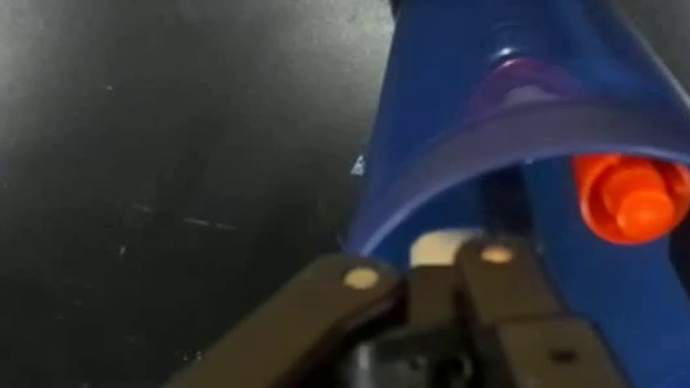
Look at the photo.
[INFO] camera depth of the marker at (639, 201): 0.15 m.
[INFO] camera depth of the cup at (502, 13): 0.19 m.
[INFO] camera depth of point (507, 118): 0.15 m.
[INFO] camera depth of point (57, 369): 0.36 m.
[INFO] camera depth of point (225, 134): 0.29 m.
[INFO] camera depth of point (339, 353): 0.11 m.
